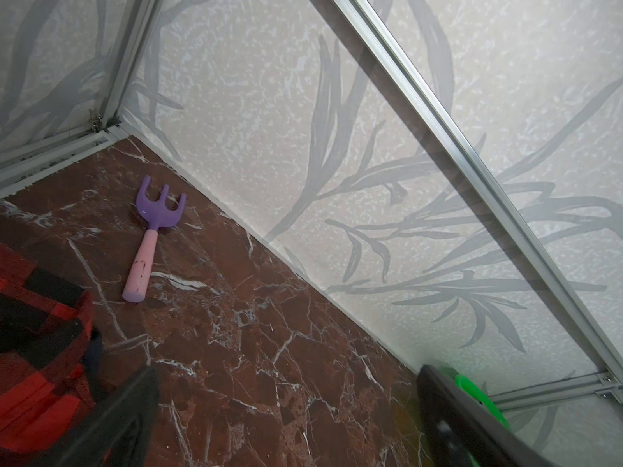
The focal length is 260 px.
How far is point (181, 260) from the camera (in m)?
0.422
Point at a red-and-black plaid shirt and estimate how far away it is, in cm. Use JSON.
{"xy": [2, 383], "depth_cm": 18.0}
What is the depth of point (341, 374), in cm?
53.3
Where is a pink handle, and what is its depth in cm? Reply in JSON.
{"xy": [137, 284], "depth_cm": 33.4}
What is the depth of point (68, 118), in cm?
44.8
